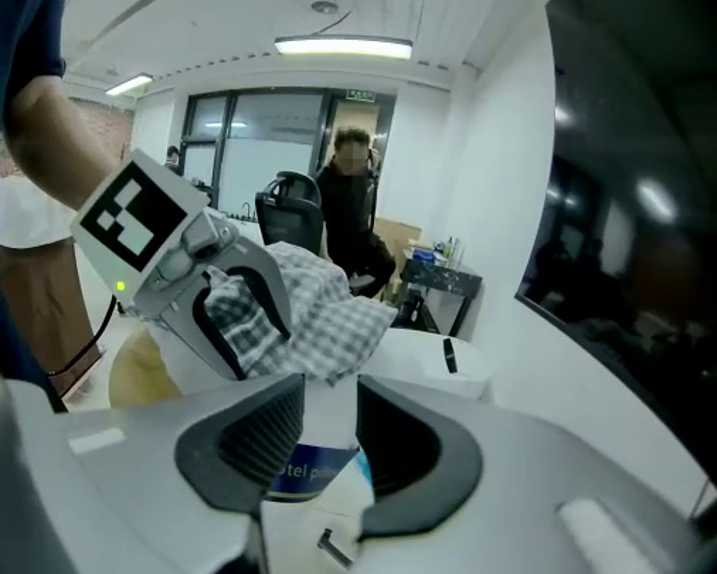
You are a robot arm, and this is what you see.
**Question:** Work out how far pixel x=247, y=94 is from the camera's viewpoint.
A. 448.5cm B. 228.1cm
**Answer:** B. 228.1cm

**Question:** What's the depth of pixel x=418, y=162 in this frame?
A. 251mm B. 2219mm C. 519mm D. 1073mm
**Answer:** B. 2219mm

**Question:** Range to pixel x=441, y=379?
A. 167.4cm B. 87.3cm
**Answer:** B. 87.3cm

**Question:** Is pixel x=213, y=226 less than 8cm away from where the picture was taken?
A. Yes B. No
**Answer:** B. No

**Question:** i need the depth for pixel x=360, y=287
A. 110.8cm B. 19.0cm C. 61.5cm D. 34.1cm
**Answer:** A. 110.8cm

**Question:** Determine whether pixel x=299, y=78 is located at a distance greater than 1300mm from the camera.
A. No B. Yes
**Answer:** B. Yes

